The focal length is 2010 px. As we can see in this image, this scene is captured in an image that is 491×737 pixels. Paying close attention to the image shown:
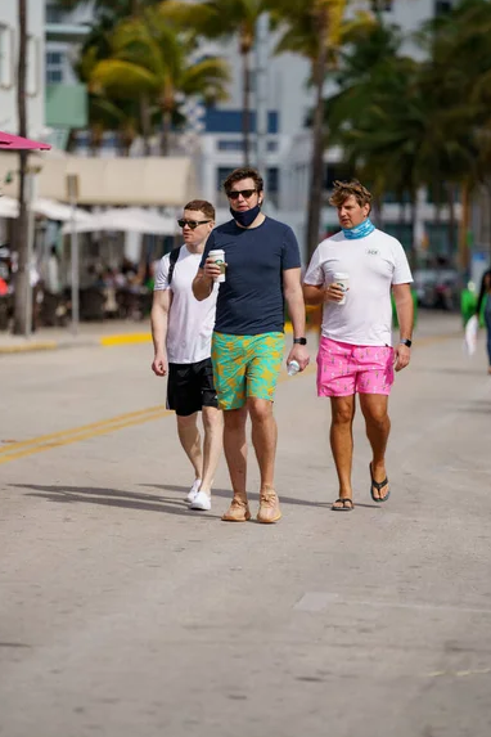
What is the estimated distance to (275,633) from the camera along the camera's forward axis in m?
7.79

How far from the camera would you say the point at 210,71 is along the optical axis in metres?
70.6

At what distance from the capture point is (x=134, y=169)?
4798cm

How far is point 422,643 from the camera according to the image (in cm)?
764

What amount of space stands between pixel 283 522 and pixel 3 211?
29.3 metres

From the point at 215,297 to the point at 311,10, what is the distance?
1801 inches

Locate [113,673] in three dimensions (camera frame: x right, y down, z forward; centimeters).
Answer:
(-46, 106, 698)

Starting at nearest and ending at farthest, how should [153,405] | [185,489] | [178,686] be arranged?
[178,686], [185,489], [153,405]

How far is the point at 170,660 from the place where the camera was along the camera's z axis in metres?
7.24

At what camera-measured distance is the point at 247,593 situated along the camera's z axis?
28.7 feet

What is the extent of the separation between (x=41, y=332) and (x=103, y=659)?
33.9 m

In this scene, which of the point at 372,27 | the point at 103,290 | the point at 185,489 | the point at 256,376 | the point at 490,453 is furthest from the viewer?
the point at 372,27

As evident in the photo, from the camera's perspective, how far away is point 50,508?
38.9ft

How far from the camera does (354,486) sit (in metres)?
13.3

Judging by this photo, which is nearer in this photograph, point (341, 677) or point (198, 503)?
point (341, 677)

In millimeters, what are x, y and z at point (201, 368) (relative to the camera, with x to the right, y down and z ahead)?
(-265, 0, 11992)

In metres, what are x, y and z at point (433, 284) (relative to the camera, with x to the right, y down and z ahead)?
(6.63, -2.94, 70.62)

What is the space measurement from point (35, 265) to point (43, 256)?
4218 mm

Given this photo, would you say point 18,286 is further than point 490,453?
Yes

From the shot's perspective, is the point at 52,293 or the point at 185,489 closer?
the point at 185,489

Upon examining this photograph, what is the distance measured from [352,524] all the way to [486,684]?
4348 millimetres

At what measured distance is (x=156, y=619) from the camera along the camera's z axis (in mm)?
8085

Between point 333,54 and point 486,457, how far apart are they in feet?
169
